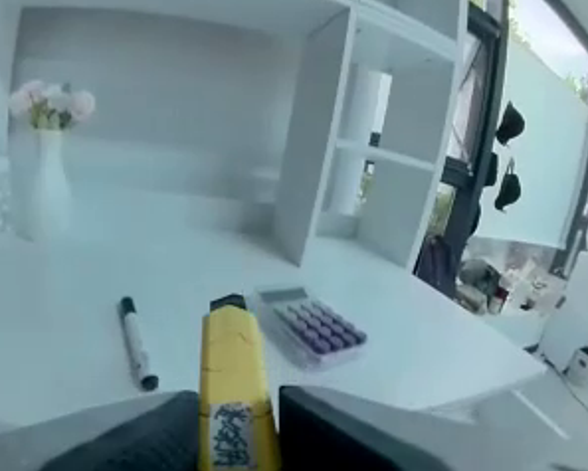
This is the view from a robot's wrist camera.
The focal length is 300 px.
From this vantage point, how far off is the spot at pixel (244,42) in centimeters?

around 69.4 cm

farther from camera: the spot at pixel (381,84) or the knife at pixel (236,438)?

the spot at pixel (381,84)

For this image, determine the depth of the spot at pixel (456,18). Use centimeters.

around 56.0 cm

the camera and the spot at pixel (246,14) more than 40 cm apart?

yes

